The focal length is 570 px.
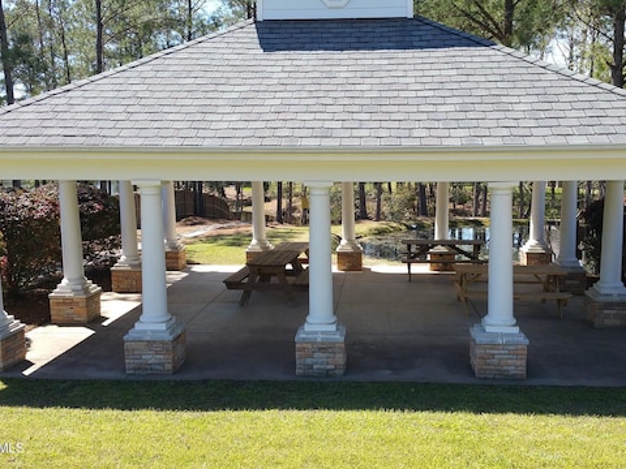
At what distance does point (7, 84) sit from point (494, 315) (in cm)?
2252

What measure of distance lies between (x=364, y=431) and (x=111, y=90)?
603 cm

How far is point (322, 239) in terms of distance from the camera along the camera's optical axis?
7674 mm

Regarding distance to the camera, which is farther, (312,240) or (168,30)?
(168,30)

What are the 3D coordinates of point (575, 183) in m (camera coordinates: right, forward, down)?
(5.66, 11.94, -1.11)

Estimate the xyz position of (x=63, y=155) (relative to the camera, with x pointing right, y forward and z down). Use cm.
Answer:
(-316, 735, -100)

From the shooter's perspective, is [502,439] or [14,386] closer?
[502,439]

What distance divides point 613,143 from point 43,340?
888 centimetres

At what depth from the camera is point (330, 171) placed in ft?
24.3

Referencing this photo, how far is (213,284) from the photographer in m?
13.4

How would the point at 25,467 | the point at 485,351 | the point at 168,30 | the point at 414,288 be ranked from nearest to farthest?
the point at 25,467 → the point at 485,351 → the point at 414,288 → the point at 168,30

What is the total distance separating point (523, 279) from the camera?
11.7 metres

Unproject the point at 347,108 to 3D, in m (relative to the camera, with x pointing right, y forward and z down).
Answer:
(0.48, 7.74, -1.72)

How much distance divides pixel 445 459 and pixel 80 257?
300 inches

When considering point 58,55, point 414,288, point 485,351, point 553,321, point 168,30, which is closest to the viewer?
point 485,351

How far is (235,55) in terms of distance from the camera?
9496 millimetres

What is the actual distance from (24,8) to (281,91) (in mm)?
28392

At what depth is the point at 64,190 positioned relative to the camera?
10074 millimetres

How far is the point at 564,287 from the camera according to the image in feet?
38.7

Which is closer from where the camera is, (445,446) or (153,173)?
(445,446)

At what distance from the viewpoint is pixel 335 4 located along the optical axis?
10.8m

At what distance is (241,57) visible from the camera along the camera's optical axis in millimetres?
9420

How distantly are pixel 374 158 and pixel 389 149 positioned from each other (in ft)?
0.86
